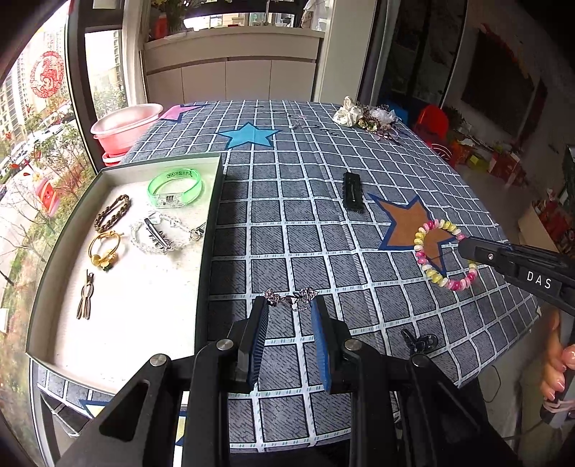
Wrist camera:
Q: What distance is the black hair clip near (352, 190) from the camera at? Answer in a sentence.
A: Relative to the camera, the black hair clip near (352, 190) sits at a depth of 0.298 m.
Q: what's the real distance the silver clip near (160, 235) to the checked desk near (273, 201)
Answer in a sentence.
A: The distance separating the silver clip near (160, 235) and the checked desk near (273, 201) is roughly 0.140 m.
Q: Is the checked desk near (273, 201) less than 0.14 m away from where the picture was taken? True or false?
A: false
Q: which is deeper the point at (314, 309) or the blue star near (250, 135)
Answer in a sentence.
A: Between the blue star near (250, 135) and the point at (314, 309), the one that lies farther from the camera is the blue star near (250, 135).
